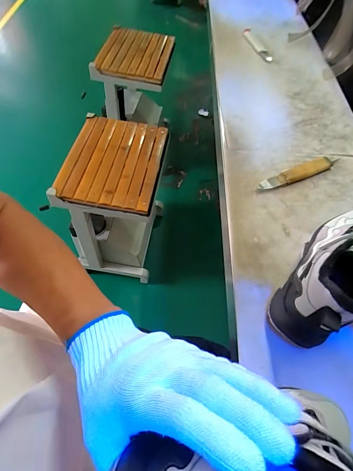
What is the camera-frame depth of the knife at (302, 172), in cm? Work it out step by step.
Edge pixels: (257, 189), (337, 158)
Physical span across the line of sight ≈ 15.8 cm
Apparent span = sqrt((337 - 257)^2 + (189 - 158)^2) = 86 px
Focal length ≈ 290 px
Depth = focal length * physical span / apparent span = 290 * 15.8 / 86 = 53.3 cm
